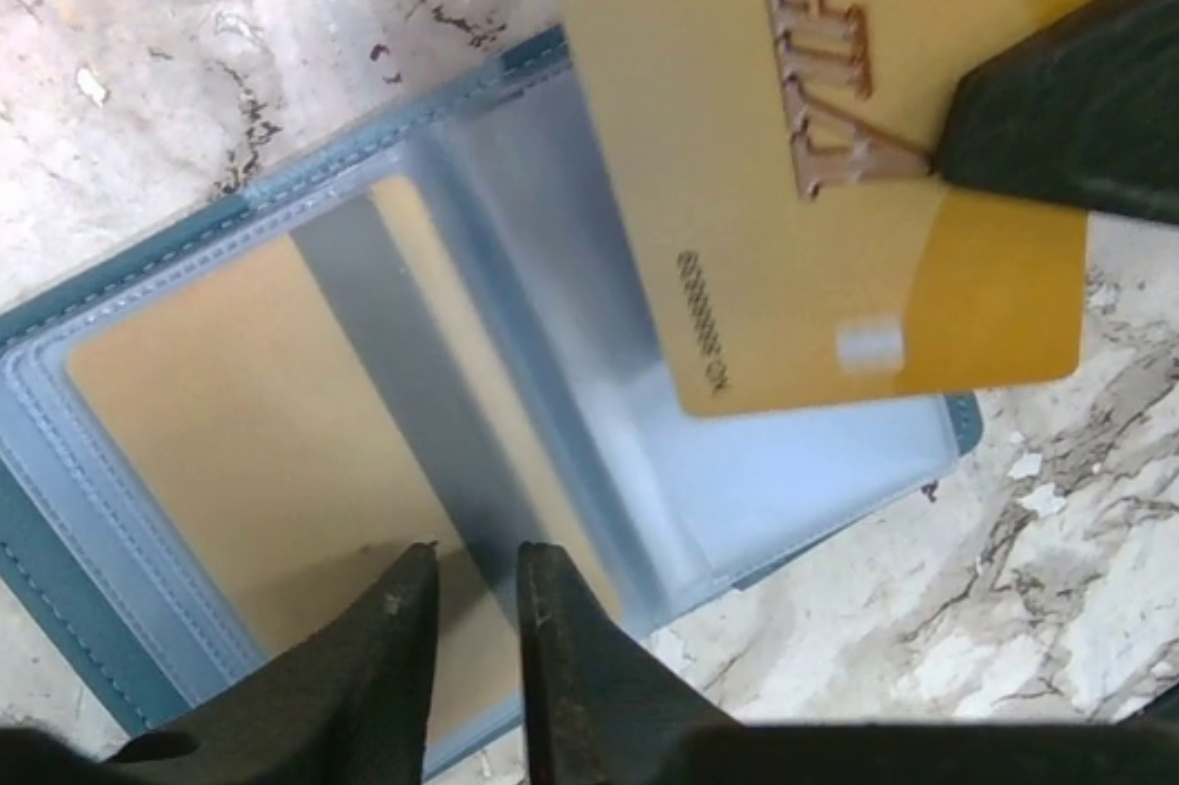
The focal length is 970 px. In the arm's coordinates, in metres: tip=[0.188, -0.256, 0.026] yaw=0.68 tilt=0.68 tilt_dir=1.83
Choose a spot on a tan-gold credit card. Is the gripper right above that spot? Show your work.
Tan-gold credit card: pixel (303, 399)
Going straight down, the gripper lands at: (465, 547)
Gap right in the picture ≈ -0.025 m
Gap up in the picture ≈ 0.027 m
Picture right, in the arm's axes = (cos(yaw), sin(yaw)) = (cos(0.68), sin(0.68)) = (0.778, 0.629)
Picture up, in the arm's axes = (-sin(yaw), cos(yaw)) = (-0.629, 0.778)
Move = gap right × picture right + gap up × picture up = -0.025 × (0.778, 0.629) + 0.027 × (-0.629, 0.778) = (-0.036, 0.005) m
Goal = tip + move = (0.188, -0.256) + (-0.036, 0.005) = (0.152, -0.251) m
Length of the move = √((-0.036)² + 0.005²) = 0.036 m
Lined up (within 0.02 m)? 0.036 ≥ 0.02, so no
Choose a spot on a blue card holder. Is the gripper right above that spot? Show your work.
Blue card holder: pixel (708, 499)
Going straight down, the gripper lands at: (465, 547)
Gap right in the picture ≈ 0.044 m
Gap up in the picture ≈ 0.003 m
Picture right, in the arm's axes = (cos(yaw), sin(yaw)) = (cos(0.68), sin(0.68)) = (0.778, 0.629)
Picture up, in the arm's axes = (-sin(yaw), cos(yaw)) = (-0.629, 0.778)
Move = gap right × picture right + gap up × picture up = 0.044 × (0.778, 0.629) + 0.003 × (-0.629, 0.778) = (0.032, 0.030) m
Goal = tip + move = (0.188, -0.256) + (0.032, 0.030) = (0.220, -0.226) m
Length of the move = √(0.032² + 0.030²) = 0.044 m
Lined up (within 0.02 m)? 0.044 ≥ 0.02, so no
